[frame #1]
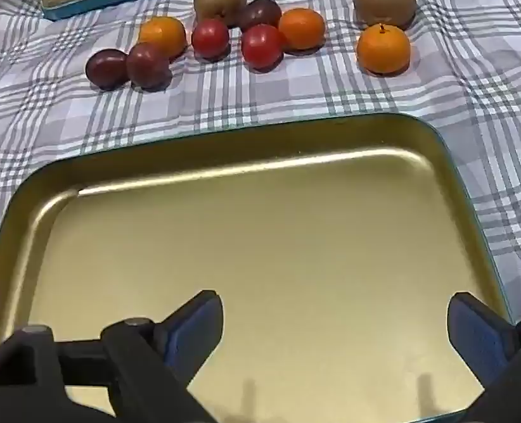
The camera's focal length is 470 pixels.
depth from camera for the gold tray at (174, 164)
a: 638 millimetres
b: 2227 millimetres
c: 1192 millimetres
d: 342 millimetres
d
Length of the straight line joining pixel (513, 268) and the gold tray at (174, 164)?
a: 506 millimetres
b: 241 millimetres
b
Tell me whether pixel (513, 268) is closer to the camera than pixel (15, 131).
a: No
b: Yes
b
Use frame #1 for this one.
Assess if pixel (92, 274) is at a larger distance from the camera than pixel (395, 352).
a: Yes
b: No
a
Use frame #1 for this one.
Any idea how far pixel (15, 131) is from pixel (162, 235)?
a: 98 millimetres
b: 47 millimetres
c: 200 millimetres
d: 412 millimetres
c
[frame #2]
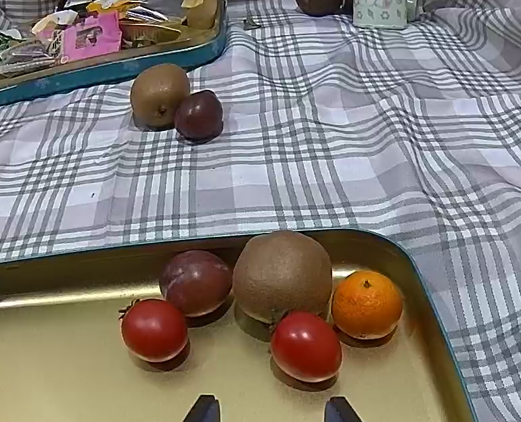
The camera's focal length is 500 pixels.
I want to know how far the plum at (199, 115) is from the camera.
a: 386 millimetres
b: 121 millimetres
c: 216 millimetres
a
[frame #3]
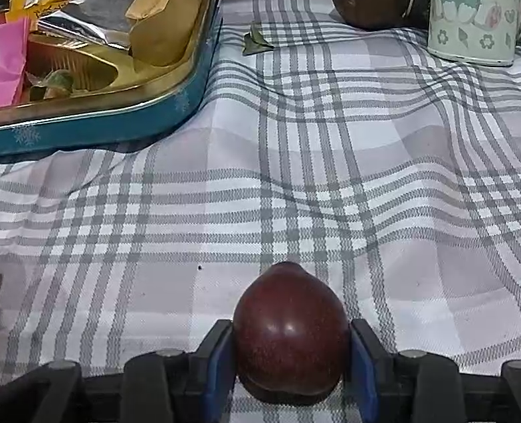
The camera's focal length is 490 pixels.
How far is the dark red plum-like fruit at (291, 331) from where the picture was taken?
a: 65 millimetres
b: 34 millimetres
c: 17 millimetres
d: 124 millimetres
d
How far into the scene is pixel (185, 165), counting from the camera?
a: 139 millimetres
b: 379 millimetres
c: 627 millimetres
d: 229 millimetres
d
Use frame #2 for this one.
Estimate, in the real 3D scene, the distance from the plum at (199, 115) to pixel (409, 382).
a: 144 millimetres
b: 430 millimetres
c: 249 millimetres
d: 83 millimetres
c
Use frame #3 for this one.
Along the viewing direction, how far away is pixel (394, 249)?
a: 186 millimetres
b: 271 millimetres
a
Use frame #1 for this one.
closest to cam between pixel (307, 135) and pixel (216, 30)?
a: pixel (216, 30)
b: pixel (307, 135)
b
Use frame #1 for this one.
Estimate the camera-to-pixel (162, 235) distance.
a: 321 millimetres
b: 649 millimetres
a
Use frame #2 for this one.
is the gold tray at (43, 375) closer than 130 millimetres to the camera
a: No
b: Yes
a
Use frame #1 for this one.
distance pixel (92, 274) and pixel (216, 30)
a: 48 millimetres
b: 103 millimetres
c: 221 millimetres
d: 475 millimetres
c
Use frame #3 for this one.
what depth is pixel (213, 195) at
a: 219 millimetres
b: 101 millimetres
a
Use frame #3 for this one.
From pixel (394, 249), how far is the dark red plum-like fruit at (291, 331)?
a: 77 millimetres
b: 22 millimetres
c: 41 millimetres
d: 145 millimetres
a
